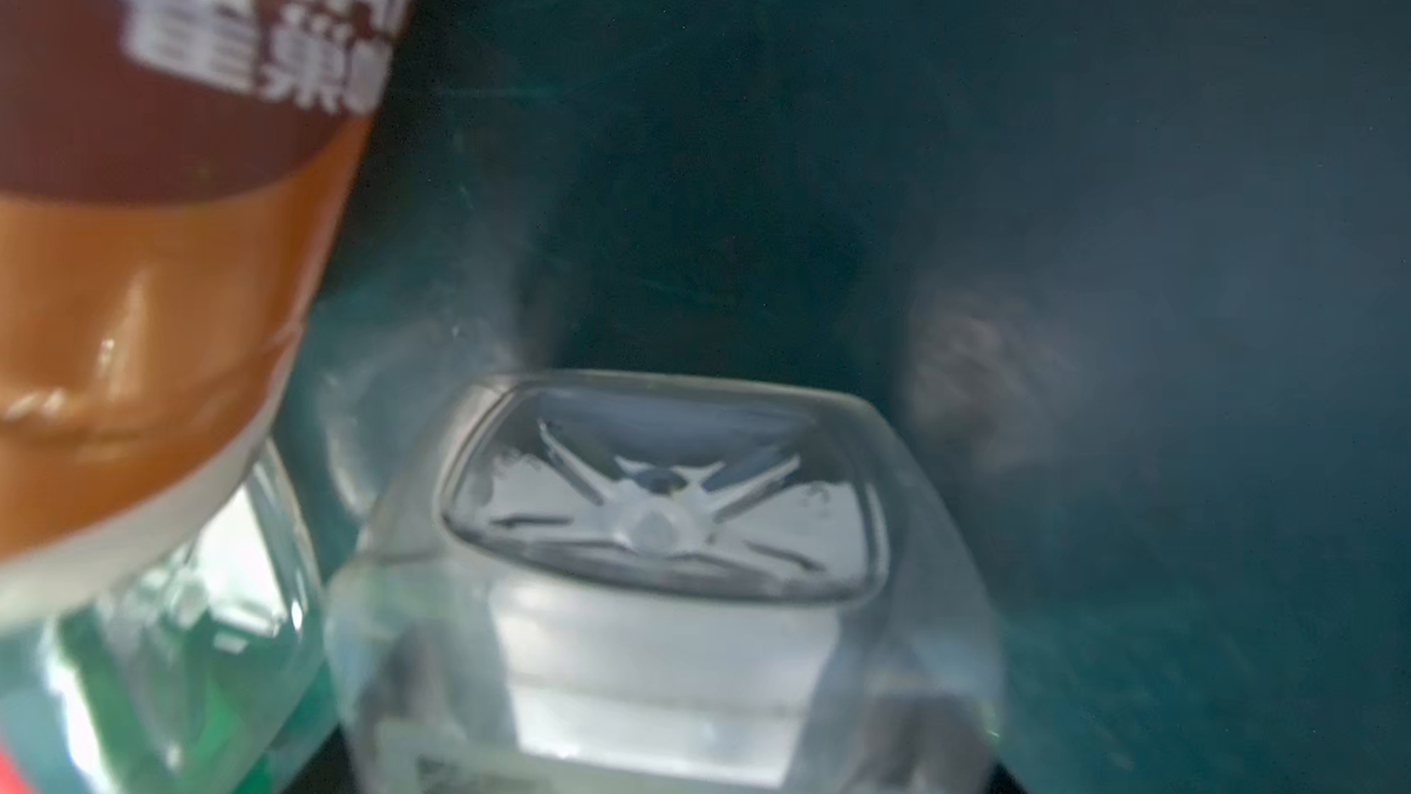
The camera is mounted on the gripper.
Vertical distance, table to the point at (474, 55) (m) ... 0.00
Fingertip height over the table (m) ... 0.02
